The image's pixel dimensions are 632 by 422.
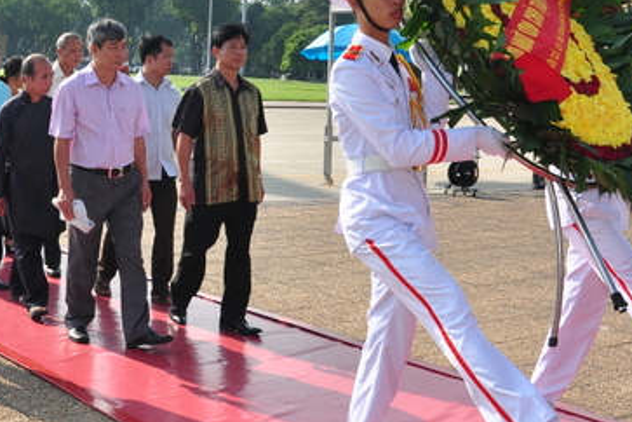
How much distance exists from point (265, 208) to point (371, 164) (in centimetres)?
886

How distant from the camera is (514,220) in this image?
12.5 meters

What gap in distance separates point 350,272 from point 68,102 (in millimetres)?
3413

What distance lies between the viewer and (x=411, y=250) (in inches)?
147

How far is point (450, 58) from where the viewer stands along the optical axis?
3.72 meters

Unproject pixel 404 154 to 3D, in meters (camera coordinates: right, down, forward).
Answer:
(0.30, -0.19, 3.67)

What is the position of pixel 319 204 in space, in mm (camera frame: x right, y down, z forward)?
(33, -79, 13200)

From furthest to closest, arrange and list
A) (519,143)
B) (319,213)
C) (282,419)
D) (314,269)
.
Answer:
(319,213)
(314,269)
(282,419)
(519,143)

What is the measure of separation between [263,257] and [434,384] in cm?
392

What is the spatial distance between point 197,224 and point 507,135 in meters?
3.15

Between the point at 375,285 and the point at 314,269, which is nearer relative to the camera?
the point at 375,285

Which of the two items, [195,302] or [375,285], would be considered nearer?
[375,285]

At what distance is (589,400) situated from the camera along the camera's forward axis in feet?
18.1

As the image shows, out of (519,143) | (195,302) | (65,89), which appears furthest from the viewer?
(195,302)

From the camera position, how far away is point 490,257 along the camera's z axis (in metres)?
9.85

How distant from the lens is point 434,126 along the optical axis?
166 inches

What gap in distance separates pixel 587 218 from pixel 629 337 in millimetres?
2418

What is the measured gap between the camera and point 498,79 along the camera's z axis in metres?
3.62

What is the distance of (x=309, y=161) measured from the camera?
2007 cm

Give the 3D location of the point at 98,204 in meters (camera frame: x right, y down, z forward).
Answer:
(-1.25, -0.03, 6.05)

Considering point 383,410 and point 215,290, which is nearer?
point 383,410

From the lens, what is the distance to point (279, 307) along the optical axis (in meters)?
7.37

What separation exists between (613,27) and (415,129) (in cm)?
98
